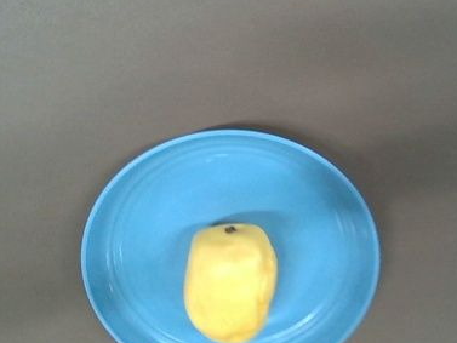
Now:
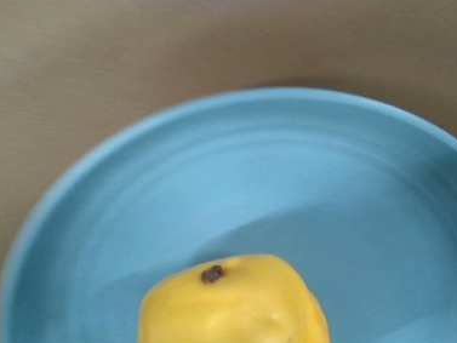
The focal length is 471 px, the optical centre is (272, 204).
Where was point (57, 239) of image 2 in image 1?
[118, 190]
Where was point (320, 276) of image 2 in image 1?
[260, 228]
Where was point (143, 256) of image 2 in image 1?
[162, 205]
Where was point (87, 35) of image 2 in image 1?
[149, 82]
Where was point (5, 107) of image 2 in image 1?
[96, 114]
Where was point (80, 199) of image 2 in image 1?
[135, 171]
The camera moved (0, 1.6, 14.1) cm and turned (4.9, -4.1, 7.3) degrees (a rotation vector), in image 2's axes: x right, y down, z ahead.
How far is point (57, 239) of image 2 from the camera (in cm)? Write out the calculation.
Same point in image 1: (118, 190)
Lens distortion: small
Without the rotation = (118, 190) rotated by (-4.9, 4.1, -7.3) degrees = (156, 247)
Parallax in x = 156 − 57 = 99 px
Pixels from centre = 156 − 272 = -116 px
Depth = (focal length × move right − pixels from centre × move ahead) / parallax = (471 × 0 − (-116) × 14.1) / 99 = (0 − (-1635.6)) / 99 = 1635.6 / 99 = 16.5 cm
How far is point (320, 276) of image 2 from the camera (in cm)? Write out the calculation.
Same point in image 1: (260, 228)
Lens distortion: small
Without the rotation = (260, 228) rotated by (-4.9, 4.1, -7.3) degrees = (299, 268)
Parallax in x = 299 − 320 = -21 px
Pixels from centre = 299 − 272 = 27 px
Depth = (focal length × move right − pixels from centre × move ahead) / parallax = (471 × 0 − 27 × 14.1) / (-21) = (0 − 380.7) / (-21) = -380.7 / (-21) = 18.1 cm
